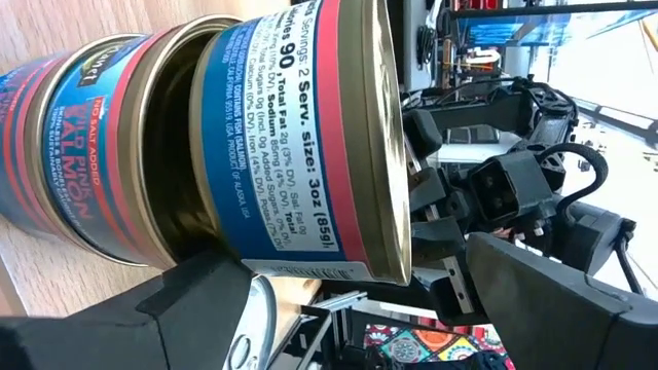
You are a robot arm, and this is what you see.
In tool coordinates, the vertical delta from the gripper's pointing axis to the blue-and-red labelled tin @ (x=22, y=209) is 1.4 centimeters up.
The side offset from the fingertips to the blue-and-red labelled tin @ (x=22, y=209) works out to 10.7 centimeters left.
